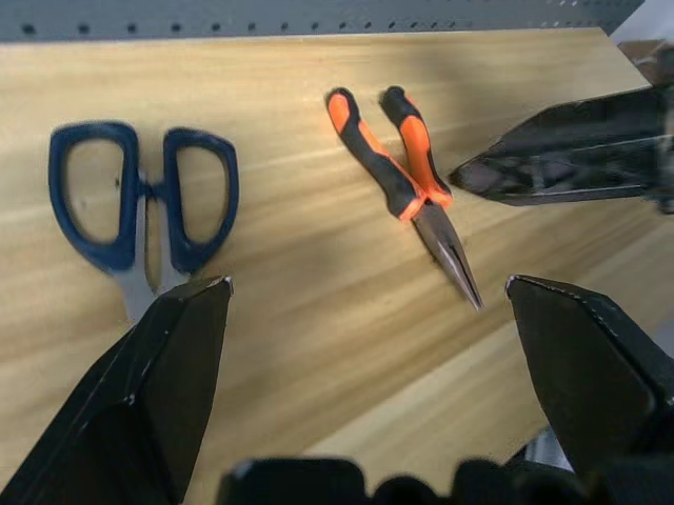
Looking through the camera, the pliers at (417, 197) is about twenty-three centimetres away.
As for the scissors at (120, 258) and the orange handle at (398, 107), the farther away is the orange handle.
The width across the scissors at (120, 258) works out to eight centimetres.
